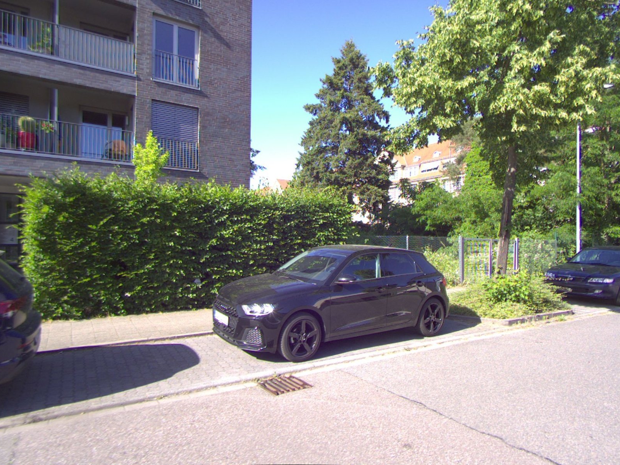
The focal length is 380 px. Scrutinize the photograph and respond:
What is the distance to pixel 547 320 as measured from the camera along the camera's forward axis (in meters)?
7.59

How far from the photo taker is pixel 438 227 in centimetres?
2400

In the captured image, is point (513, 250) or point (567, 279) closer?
point (567, 279)

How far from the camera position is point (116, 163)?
12421 mm

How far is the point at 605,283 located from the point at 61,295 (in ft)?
39.4

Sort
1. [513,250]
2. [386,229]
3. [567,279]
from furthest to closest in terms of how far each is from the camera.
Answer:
[386,229], [513,250], [567,279]

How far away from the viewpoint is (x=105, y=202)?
23.0 feet

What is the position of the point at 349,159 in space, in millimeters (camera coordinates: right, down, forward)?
(3646, -6551, 36081)

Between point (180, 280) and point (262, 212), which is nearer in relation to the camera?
point (180, 280)

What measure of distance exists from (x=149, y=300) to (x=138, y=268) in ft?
2.14

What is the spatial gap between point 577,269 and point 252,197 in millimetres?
8317

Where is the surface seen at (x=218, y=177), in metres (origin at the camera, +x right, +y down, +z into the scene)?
(-3.48, -2.01, 14.39)

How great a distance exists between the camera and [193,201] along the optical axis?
26.6 feet

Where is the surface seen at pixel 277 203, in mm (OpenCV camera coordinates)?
(-769, -655, 8869)

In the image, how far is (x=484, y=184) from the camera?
20.8m

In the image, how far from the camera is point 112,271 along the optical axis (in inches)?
280

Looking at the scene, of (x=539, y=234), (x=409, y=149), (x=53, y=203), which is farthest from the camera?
(x=539, y=234)

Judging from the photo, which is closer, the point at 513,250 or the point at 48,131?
the point at 48,131

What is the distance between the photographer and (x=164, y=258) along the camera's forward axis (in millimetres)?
7663

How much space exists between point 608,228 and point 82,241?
21.0 m

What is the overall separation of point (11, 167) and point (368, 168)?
29160 millimetres

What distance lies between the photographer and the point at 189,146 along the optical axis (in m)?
13.9

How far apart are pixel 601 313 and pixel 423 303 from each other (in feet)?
16.1
